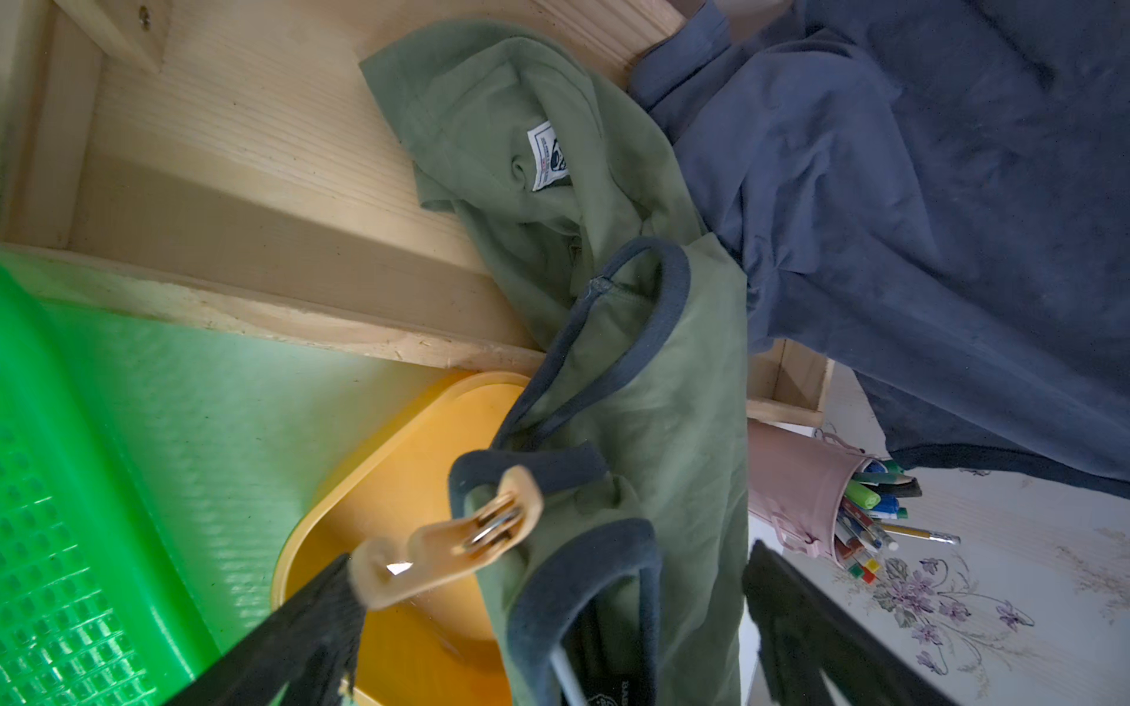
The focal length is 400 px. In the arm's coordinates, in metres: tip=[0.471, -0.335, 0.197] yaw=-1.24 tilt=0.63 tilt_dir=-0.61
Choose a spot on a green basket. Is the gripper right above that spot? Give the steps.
Green basket: at (135, 616)
Where the gripper would land: (414, 407)
Offset right in the image ≈ -0.101 m
Offset up in the image ≈ -0.031 m
Image right, in the arm's axes = (cos(yaw), sin(yaw)) = (cos(-1.24), sin(-1.24)) = (0.325, -0.946)
Image up, in the arm's axes = (-sin(yaw), cos(yaw)) = (0.946, 0.325)
Move = offset right × image right + offset up × image up = -0.101 × (0.325, -0.946) + (-0.031) × (0.946, 0.325) = (-0.062, 0.085) m
Target = tip + move = (0.471, -0.335) + (-0.062, 0.085) = (0.409, -0.250) m
Length of the move = √((-0.062)² + 0.085²) = 0.105 m
Lined up (within 0.02 m)? 0.105 ≥ 0.02, so no
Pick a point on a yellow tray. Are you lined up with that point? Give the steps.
Yellow tray: at (429, 660)
Where the gripper would land: (414, 407)
Offset right in the image ≈ 0.001 m
Offset up in the image ≈ -0.158 m
Image right, in the arm's axes = (cos(yaw), sin(yaw)) = (cos(-1.24), sin(-1.24)) = (0.325, -0.946)
Image up, in the arm's axes = (-sin(yaw), cos(yaw)) = (0.946, 0.325)
Move = offset right × image right + offset up × image up = 0.001 × (0.325, -0.946) + (-0.158) × (0.946, 0.325) = (-0.149, -0.052) m
Target = tip + move = (0.471, -0.335) + (-0.149, -0.052) = (0.322, -0.387) m
Length of the move = √((-0.149)² + (-0.052)²) = 0.158 m
Lined up (within 0.02 m)? 0.158 ≥ 0.02, so no
